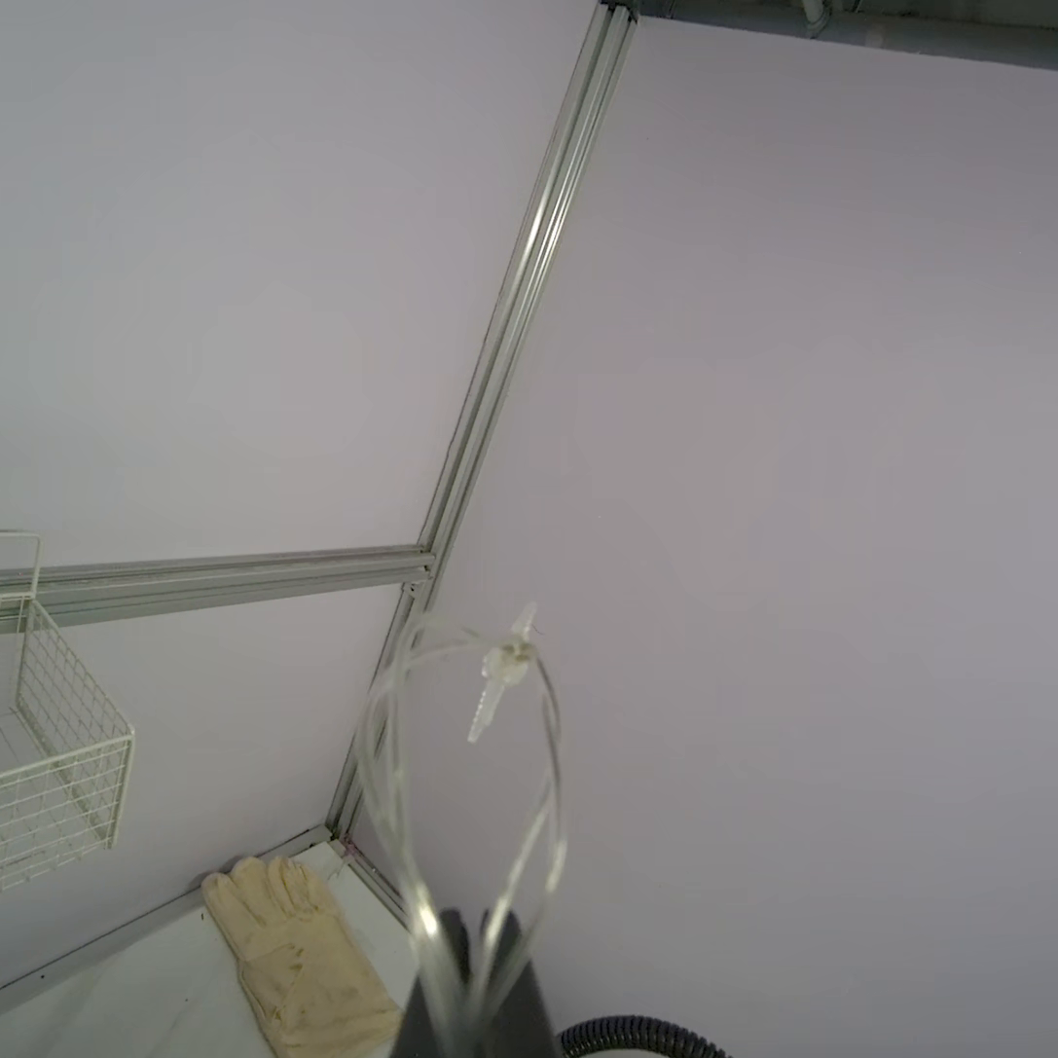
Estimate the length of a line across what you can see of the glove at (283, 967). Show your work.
True size ≈ 12.4 cm
Edge pixels: (244, 990), (348, 930)
Apparent size = √((348 − 244)² + (990 − 930)²) = 120 px
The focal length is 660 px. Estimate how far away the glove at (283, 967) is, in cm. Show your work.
Depth = focal length × true size / apparent size = 660 × 12.4 / 120 = 68.2 cm
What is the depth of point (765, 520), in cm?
59.5
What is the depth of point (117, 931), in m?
0.68
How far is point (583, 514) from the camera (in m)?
0.70
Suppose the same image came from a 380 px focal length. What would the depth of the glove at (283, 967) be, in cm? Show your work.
Depth = focal length × true size / apparent size = 380 × 12.4 / 120 = 39.3 cm
